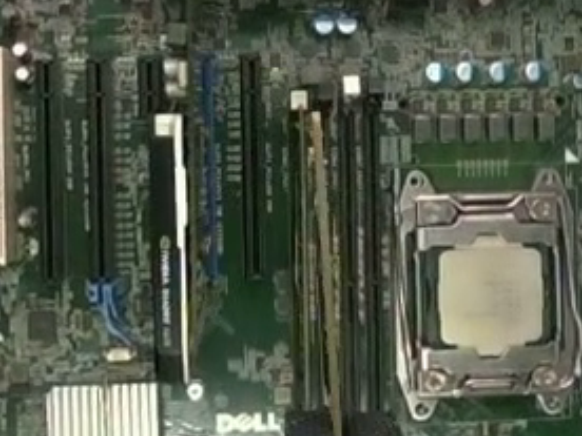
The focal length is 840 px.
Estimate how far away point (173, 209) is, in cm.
27.2
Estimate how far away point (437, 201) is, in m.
0.346
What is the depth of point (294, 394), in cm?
34.3
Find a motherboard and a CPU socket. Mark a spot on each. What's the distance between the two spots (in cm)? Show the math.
Motherboard: pixel (433, 74), depth ≈ 34.3 cm
CPU socket: pixel (486, 287), depth ≈ 34.2 cm
Gap in the image plane ≈ 9.0 cm
Depth gap = 34.3 - 34.2 = 0.1 cm
Straight-line distance = √(gap in the image plane² + depth gap²) = √(9.0² + 0.1²) = 9.0 cm
